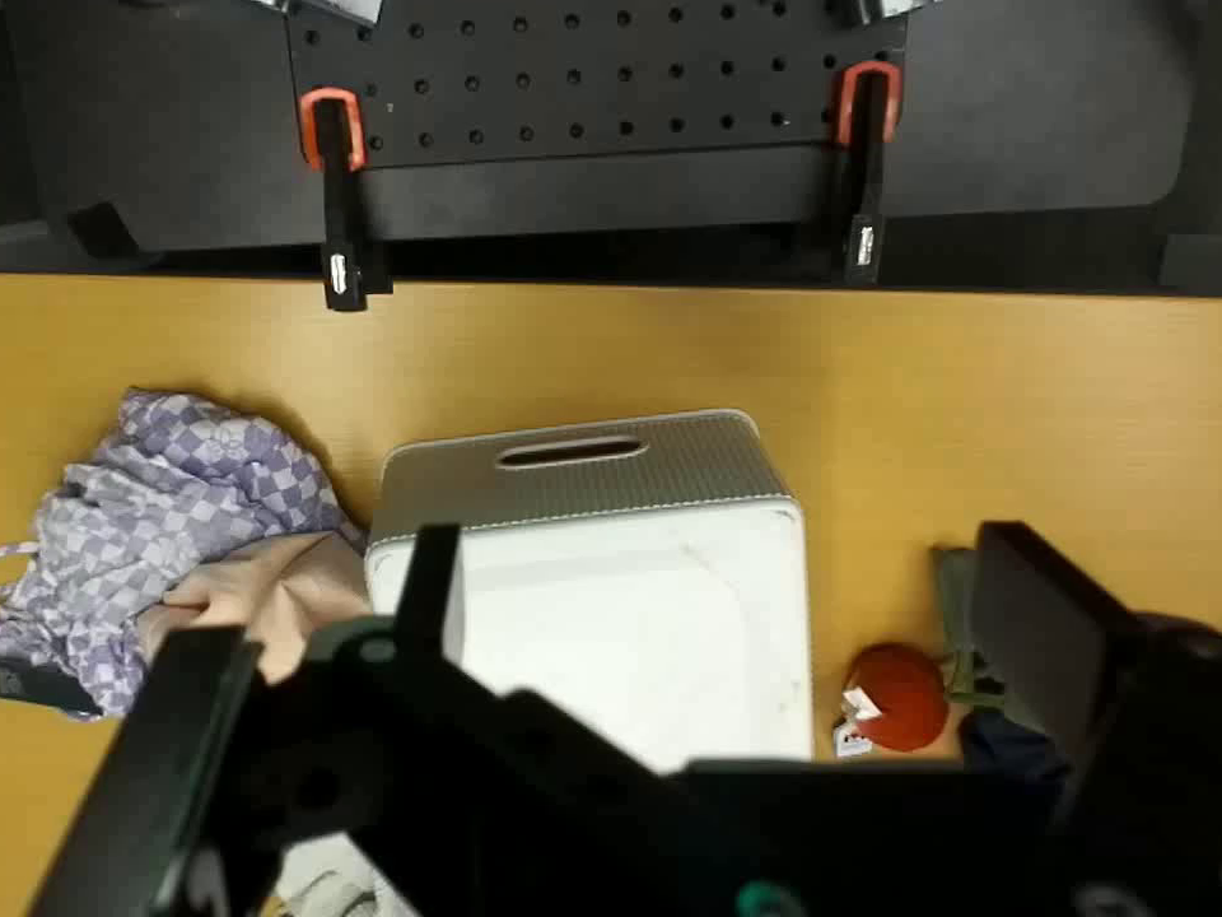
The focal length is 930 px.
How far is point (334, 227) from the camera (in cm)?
59.5
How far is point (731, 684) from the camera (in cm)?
59.7
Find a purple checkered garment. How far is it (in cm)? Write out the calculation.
Pixel: (196, 482)
Opposite edges: (75, 675), (277, 428)
Size in the image = √((277 − 75)² + (675 − 428)²) = 319 px
Actual size ≈ 24.4 cm
Distance from the camera = focal length × actual size / size in the image = 930 × 24.4 / 319 = 71.1 cm
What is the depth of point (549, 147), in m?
0.623
